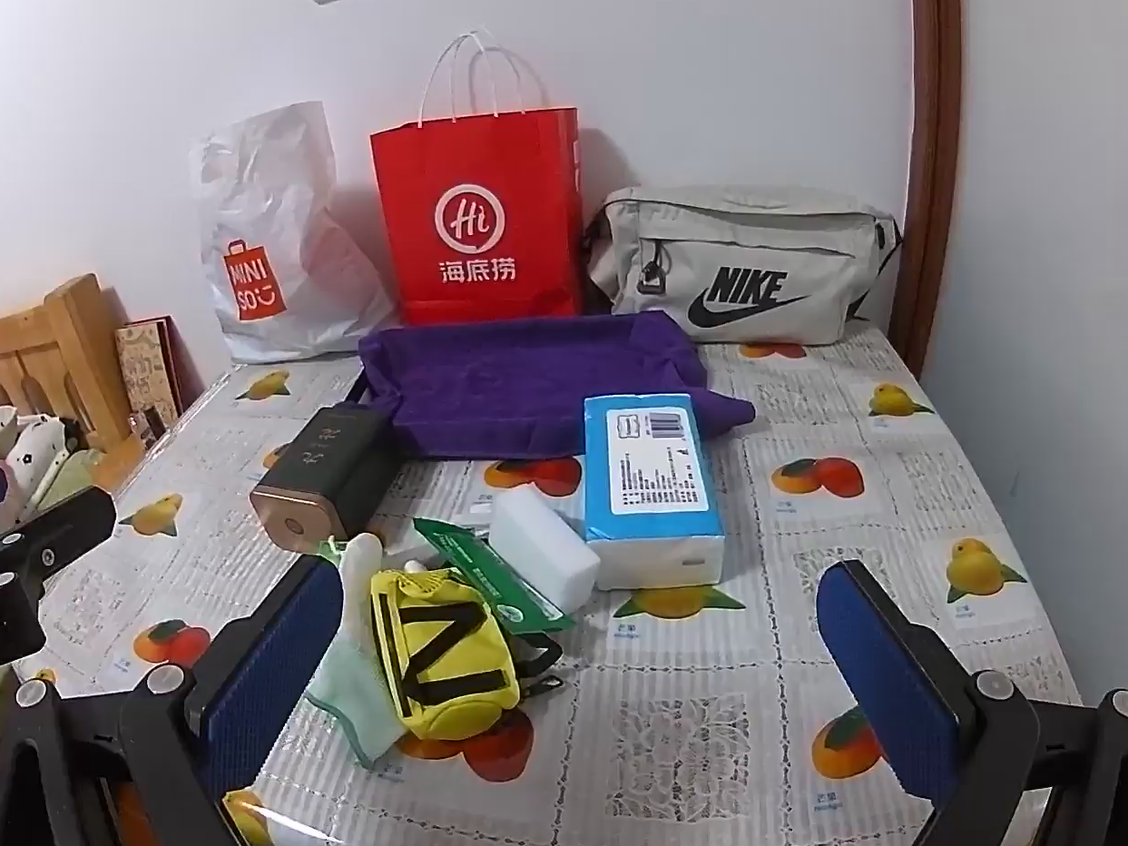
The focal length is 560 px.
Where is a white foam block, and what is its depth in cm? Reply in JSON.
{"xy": [531, 535], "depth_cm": 34.3}
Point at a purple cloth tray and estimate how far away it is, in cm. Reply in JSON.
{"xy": [505, 387], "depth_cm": 59.0}
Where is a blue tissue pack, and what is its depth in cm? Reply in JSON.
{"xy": [652, 518], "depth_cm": 35.0}
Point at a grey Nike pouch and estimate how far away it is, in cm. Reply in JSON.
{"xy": [742, 264], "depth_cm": 60.7}
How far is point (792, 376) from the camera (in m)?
0.592
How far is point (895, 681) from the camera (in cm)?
7.3
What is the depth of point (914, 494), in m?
0.419
